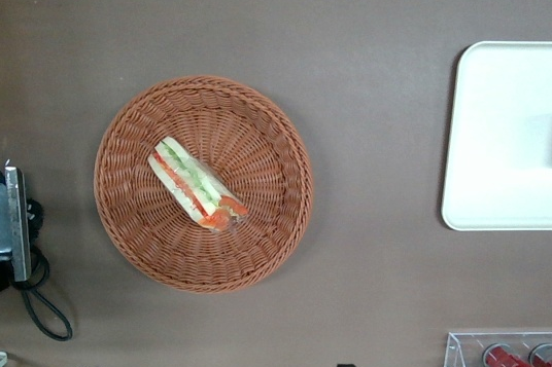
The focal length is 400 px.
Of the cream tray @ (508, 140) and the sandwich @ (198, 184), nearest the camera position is the sandwich.
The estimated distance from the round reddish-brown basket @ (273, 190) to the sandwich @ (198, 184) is 0.131 m.
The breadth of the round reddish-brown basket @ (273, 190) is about 0.291 m.
